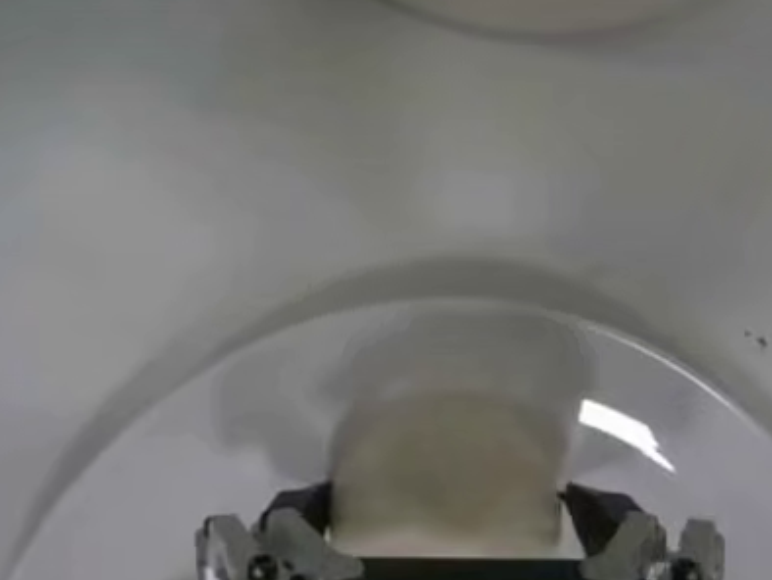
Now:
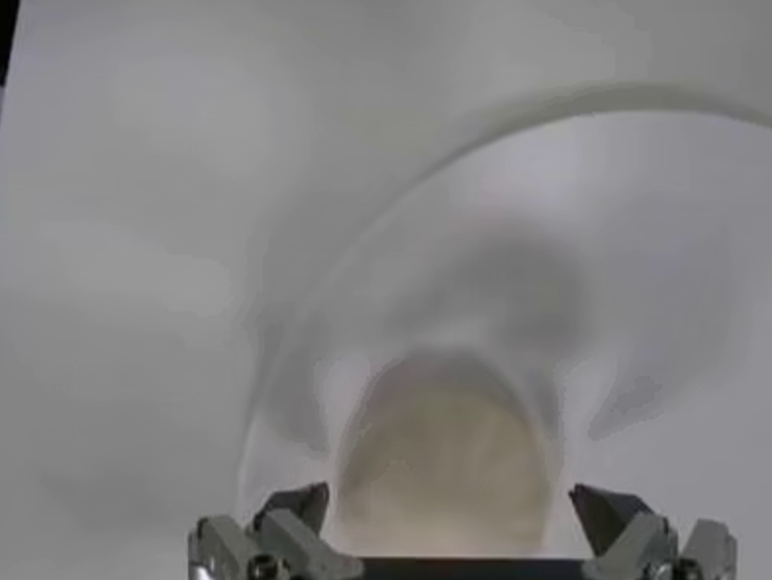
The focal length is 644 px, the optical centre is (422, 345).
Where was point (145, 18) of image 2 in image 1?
out of view
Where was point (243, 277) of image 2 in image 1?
out of view
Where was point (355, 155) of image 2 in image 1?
[111, 352]
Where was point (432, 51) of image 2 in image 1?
[198, 230]
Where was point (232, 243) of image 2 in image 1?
out of view
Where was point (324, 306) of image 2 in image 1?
[58, 546]
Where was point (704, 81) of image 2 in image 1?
[500, 246]
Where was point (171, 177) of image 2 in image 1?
out of view
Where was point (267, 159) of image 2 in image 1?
[7, 363]
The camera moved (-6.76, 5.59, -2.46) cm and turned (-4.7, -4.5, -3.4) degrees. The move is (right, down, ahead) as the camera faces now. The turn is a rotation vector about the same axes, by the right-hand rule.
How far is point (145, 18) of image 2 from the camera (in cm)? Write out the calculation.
Match in image 1: out of view, so can't triangulate
Depth: about 26.9 cm
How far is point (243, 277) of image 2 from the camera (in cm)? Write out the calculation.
Match in image 1: out of view, so can't triangulate
Depth: about 26.4 cm
